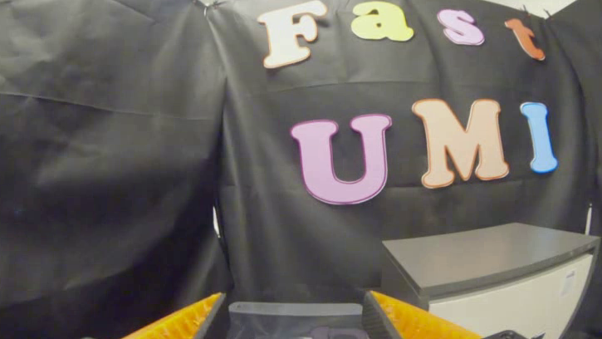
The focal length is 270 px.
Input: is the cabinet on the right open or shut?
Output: it looks shut
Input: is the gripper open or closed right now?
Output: open
Input: distance from the point at (x=129, y=219) to the white cabinet @ (x=509, y=286)? In cm, please.
Output: Looks like 63.5 centimetres.
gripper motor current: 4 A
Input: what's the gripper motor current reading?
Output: 4 A
Input: From the camera, how far is the white cabinet @ (x=509, y=286)? In cm, please.
Output: The white cabinet @ (x=509, y=286) sits about 24.2 centimetres away.
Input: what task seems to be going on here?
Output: no clear task, the gripper is just facing a curtain with letters on it
